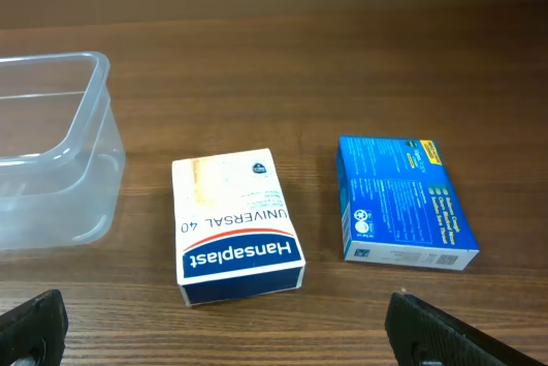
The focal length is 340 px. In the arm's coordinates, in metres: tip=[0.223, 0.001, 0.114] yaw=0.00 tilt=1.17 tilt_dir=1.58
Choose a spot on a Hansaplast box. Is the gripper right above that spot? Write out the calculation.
Hansaplast box: at (237, 233)
Going straight down, the gripper lands: below the image
Offset right in the image ≈ -0.001 m
Offset up in the image ≈ 0.085 m
Image right, in the arm's axes = (cos(yaw), sin(yaw)) = (cos(0.00), sin(0.00)) = (1.000, 0.000)
Image up, in the arm's axes = (-sin(yaw), cos(yaw)) = (0.000, 1.000)
Move = offset right * image right + offset up * image up = -0.001 * (1.000, 0.000) + 0.085 * (0.000, 1.000) = (-0.001, 0.085) m
Goal = tip + move = (0.223, 0.001) + (-0.001, 0.085) = (0.222, 0.086) m
Distance to move = sqrt((-0.001)^2 + 0.085^2) = 0.085 m
Lined up (within 0.02 m)? 0.085 >= 0.02, so no
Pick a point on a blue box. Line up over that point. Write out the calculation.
Blue box: at (404, 202)
Going straight down, the gripper lands: below the image
Offset right in the image ≈ 0.118 m
Offset up in the image ≈ 0.115 m
Image right, in the arm's axes = (cos(yaw), sin(yaw)) = (cos(0.00), sin(0.00)) = (1.000, 0.000)
Image up, in the arm's axes = (-sin(yaw), cos(yaw)) = (0.000, 1.000)
Move = offset right * image right + offset up * image up = 0.118 * (1.000, 0.000) + 0.115 * (0.000, 1.000) = (0.118, 0.115) m
Goal = tip + move = (0.223, 0.001) + (0.118, 0.115) = (0.341, 0.116) m
Distance to move = sqrt(0.118^2 + 0.115^2) = 0.165 m
Lined up before the move (within 0.02 m)? 0.165 >= 0.02, so no
